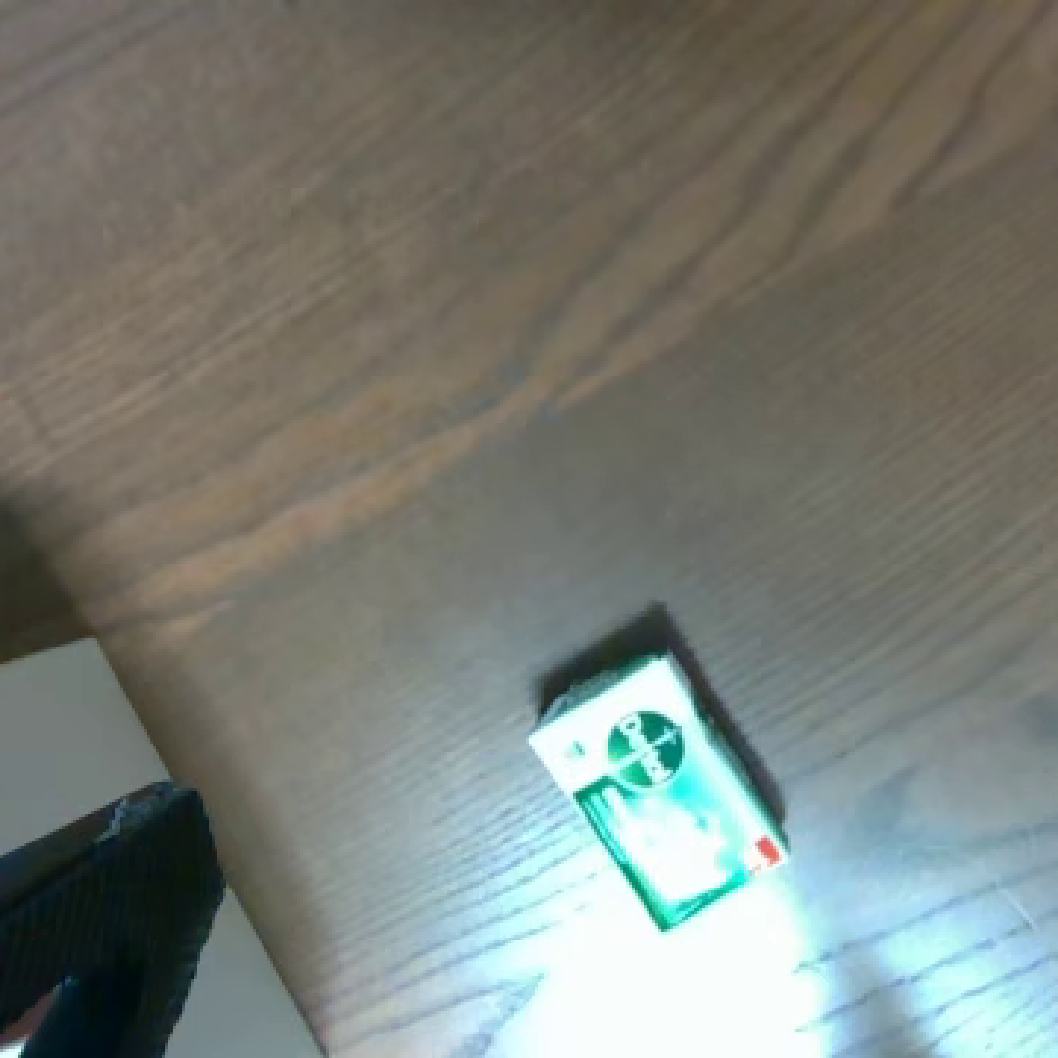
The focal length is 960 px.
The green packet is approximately 5cm in width.
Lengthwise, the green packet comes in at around 9cm.
